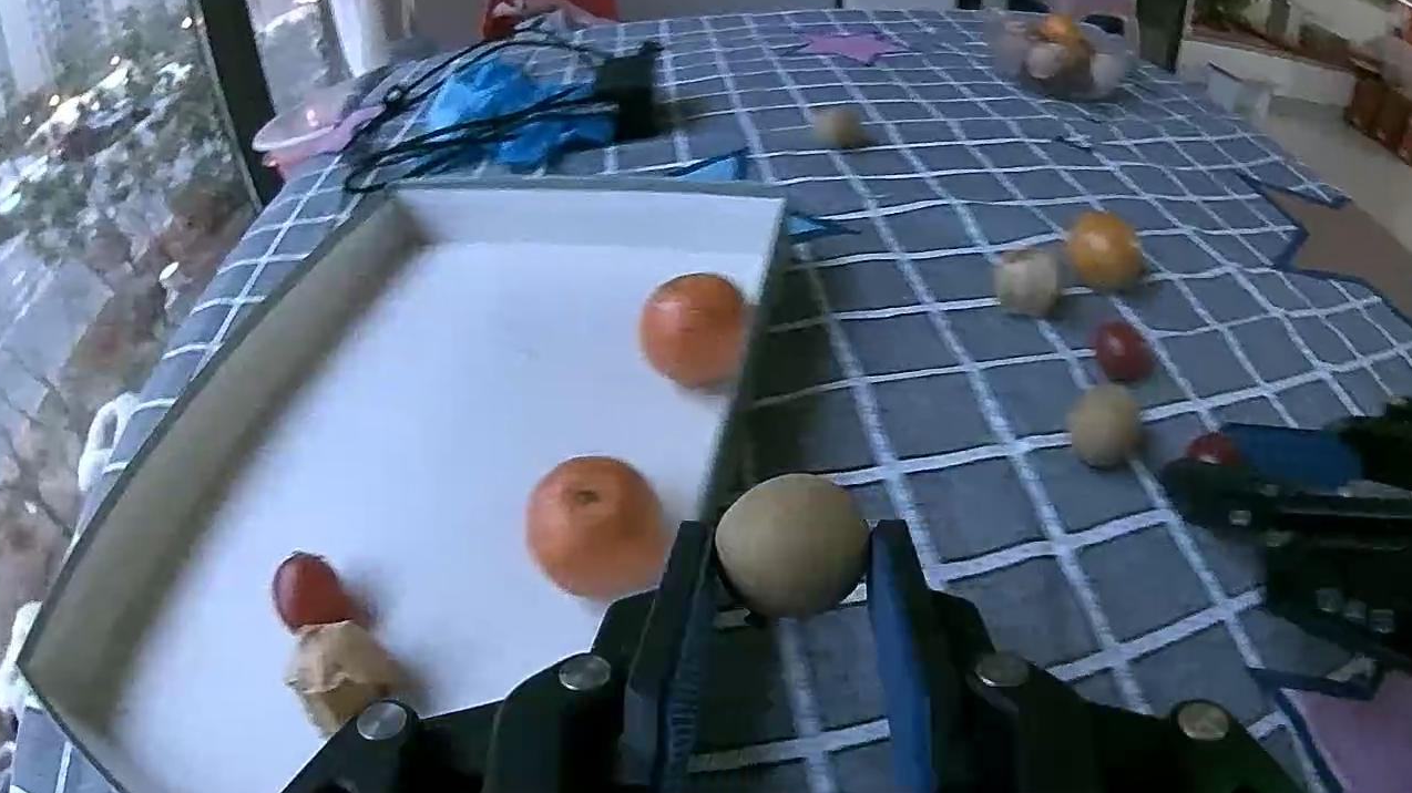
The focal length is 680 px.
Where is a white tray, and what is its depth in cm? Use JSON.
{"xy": [386, 326], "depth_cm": 26.1}
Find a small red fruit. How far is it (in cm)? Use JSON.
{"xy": [308, 591], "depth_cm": 14.5}
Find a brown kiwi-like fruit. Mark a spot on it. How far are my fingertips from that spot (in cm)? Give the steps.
Where the fingertips would meet: pixel (788, 550), depth: about 13.1 cm
Brown kiwi-like fruit: pixel (793, 544), depth: about 10.9 cm
Ahead = object depth - fingertip depth = 10.9 - 13.1 = -2.2 cm
Right of the fingertips: about 0.1 cm
Down from the fingertips: about -0.7 cm
Straight-line distance = sqrt(ahead^2 + right^2 + down^2) = sqrt((-2.2)^2 + 0.1^2 + (-0.7)^2) = 2.3 cm
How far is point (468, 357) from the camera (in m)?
0.245
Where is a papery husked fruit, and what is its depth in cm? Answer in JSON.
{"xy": [341, 675], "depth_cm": 12.5}
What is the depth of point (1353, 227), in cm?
33.6
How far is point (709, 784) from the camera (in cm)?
13.8
